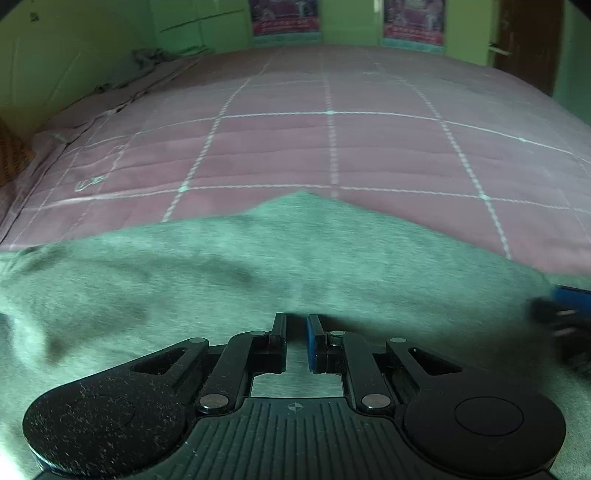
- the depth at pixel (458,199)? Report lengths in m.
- Around 0.224 meters.
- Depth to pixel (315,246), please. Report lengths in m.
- 0.182 meters or so.
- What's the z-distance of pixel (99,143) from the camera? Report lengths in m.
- Its depth is about 0.389 meters.
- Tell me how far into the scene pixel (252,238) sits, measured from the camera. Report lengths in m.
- Looks like 0.186 meters.
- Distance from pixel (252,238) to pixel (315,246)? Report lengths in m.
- Around 0.043 meters, point to point.
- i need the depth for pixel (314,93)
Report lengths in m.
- Estimated at 0.405 meters.
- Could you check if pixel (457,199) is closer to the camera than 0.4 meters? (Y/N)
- Y.
